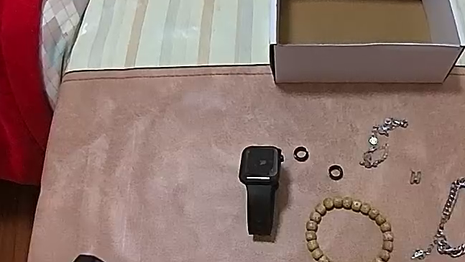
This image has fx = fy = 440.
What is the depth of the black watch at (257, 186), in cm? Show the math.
Physical span ≈ 7.7 cm
Edge pixels: (251, 234), (263, 145)
Span in the image = √((263 − 251)² + (234 − 145)²) = 90 px
Depth = focal length × physical span / span in the image = 440 × 7.7 / 90 = 37.6 cm
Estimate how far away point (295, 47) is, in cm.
39.7
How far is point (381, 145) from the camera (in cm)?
42.5
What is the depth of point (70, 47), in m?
0.47
